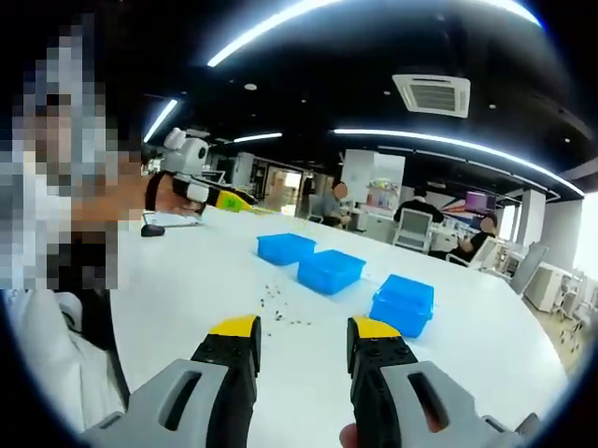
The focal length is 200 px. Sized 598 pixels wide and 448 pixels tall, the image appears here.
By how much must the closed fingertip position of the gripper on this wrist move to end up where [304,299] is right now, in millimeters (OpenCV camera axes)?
(-6, 83, 243)

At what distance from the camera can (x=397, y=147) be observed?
3.806m

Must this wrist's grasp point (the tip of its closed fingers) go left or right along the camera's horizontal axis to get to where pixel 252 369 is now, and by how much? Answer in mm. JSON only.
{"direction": "left", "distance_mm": 33}

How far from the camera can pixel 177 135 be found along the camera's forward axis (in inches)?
10.35

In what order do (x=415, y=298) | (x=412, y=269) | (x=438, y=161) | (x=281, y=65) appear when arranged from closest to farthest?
(x=415, y=298), (x=412, y=269), (x=281, y=65), (x=438, y=161)

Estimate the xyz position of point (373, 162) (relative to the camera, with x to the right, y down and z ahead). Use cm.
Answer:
(153.5, -140.2, 386.8)

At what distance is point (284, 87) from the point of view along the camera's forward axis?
248.9cm

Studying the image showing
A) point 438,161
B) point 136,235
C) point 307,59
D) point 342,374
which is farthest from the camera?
point 438,161

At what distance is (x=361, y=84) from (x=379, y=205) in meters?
2.421

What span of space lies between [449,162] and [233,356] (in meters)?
5.163

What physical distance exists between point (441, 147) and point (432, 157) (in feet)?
2.412

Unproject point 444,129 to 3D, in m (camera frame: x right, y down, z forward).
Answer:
(2.306, -1.605, 2.274)

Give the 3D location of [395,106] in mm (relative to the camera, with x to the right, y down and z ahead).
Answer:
(1398, -1805, 2284)

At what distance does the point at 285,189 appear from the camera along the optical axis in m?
4.425

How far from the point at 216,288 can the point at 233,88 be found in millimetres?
3486

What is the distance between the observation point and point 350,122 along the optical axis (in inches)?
128.45

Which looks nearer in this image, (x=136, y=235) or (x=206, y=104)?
(x=136, y=235)

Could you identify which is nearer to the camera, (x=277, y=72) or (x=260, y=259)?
(x=260, y=259)

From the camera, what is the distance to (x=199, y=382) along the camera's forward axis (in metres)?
0.045

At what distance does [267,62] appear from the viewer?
6.145 ft

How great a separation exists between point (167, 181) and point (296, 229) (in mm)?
771

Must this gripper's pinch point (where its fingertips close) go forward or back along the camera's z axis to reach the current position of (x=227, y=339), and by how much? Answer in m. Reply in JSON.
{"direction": "back", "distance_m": 0.050}

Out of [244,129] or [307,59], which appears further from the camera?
[244,129]

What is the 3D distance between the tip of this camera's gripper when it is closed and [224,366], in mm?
81

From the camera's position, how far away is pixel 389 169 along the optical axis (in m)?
3.723

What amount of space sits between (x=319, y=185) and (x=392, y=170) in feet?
5.462

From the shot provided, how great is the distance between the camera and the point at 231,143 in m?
4.502
